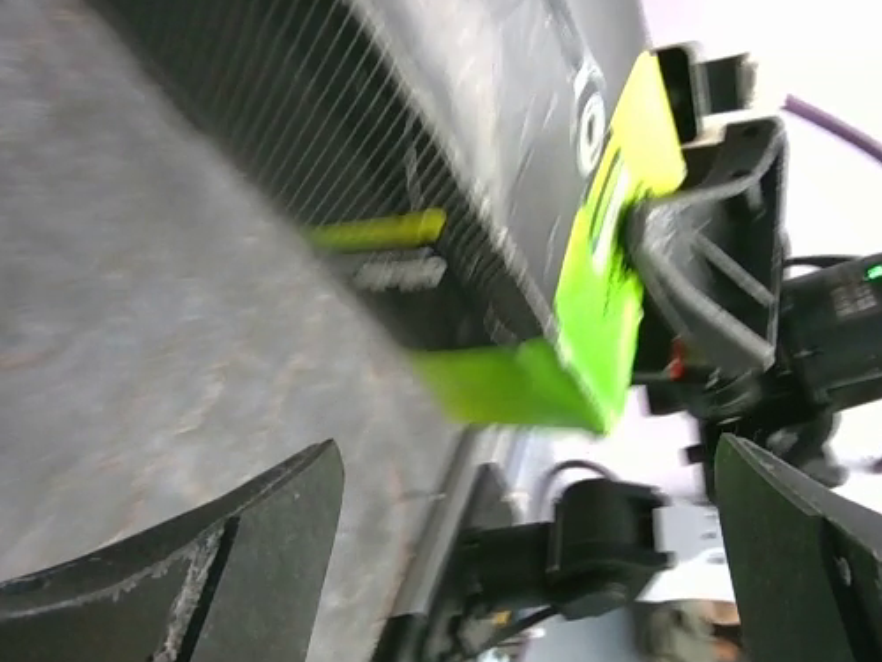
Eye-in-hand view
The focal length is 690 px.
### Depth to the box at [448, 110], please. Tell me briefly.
It's roughly 4.1 inches from the lens.

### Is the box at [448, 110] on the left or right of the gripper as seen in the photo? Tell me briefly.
Left, no doubt.

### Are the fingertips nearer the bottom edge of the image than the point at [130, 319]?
Yes.

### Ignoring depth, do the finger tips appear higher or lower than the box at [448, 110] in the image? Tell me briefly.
In the image, the finger tips appear lower than the box at [448, 110].

